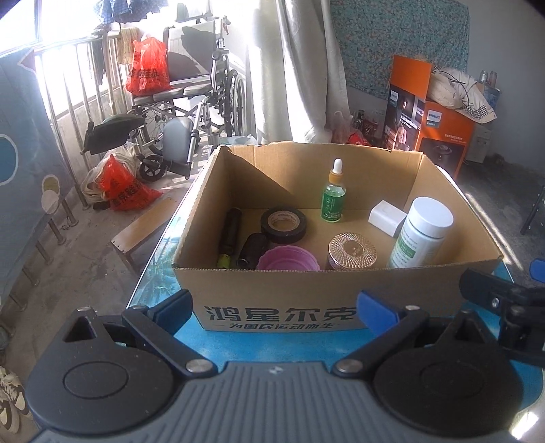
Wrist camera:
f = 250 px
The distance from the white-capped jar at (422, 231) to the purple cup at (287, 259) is 16.3cm.
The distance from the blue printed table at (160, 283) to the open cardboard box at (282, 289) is 19.4cm.
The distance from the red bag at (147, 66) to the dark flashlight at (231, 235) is 122.0cm.
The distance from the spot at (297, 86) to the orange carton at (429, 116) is 73.8cm.
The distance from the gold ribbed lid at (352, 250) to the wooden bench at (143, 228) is 78.4cm.
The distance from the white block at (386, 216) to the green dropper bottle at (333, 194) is 9.0cm.
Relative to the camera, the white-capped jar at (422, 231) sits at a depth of 23.6cm.
